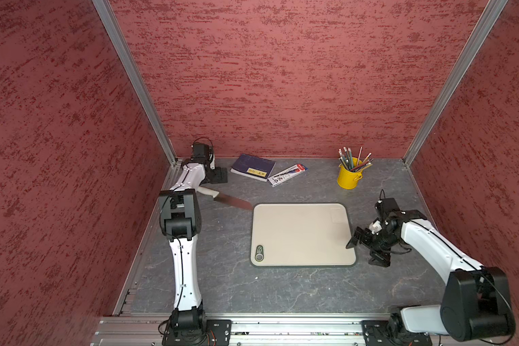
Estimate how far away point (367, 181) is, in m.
1.154
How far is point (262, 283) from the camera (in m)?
0.853
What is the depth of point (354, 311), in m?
0.801
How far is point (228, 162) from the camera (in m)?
1.220
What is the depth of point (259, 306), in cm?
80.8
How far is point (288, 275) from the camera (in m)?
0.872
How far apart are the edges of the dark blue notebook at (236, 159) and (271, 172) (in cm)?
18.9
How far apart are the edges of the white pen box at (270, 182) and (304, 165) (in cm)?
18.8
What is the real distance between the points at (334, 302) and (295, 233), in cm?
27.3
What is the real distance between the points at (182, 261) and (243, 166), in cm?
61.0
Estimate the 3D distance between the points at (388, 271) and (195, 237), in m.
0.678
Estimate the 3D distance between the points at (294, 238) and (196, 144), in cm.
51.6
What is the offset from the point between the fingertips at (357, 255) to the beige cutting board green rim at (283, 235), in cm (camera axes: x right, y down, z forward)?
-25.5, -4.5, 11.2
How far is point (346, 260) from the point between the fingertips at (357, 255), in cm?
6.4
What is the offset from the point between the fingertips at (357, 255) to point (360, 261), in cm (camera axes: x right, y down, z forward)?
2.8, 4.0, 5.4
